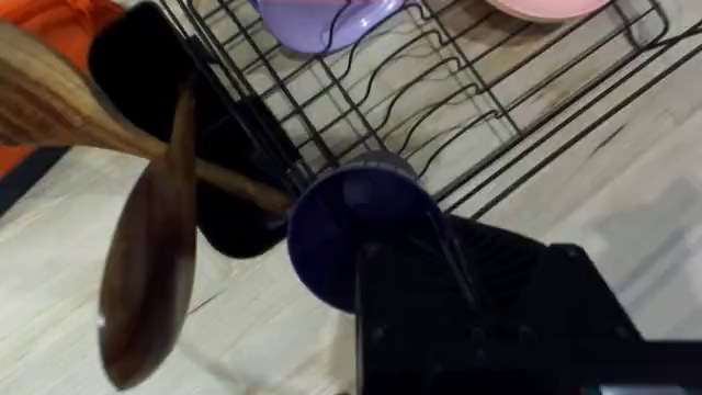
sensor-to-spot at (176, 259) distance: 5 inches
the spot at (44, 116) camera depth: 7 inches
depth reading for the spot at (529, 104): 15 inches
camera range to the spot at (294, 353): 13 inches
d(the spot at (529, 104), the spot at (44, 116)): 15 inches
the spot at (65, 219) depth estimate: 13 inches
